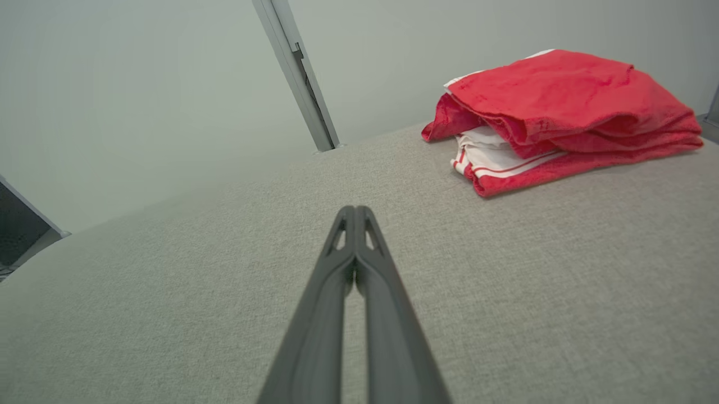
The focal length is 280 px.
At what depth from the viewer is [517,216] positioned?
0.22 metres

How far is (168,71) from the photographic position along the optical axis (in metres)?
0.64

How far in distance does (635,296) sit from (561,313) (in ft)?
0.14

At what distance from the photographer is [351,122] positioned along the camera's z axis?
2.341 ft

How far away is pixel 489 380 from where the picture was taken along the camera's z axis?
142mm

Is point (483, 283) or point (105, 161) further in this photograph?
point (105, 161)

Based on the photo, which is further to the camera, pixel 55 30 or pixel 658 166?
pixel 55 30

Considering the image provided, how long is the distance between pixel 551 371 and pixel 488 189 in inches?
5.37

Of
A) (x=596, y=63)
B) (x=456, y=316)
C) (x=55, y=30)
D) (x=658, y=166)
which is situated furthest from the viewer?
(x=55, y=30)

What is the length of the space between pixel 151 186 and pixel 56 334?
66.7 cm

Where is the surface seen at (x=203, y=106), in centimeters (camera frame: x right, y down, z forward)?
(-39.0, -22.8, 68.5)

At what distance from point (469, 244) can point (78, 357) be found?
355 millimetres

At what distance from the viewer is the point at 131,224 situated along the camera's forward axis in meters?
0.45

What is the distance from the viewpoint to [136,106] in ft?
2.25

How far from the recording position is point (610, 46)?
0.60 m

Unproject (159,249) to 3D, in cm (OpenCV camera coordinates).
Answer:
(-24.5, 6.4, 33.4)

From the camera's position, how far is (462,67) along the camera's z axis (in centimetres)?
63.3
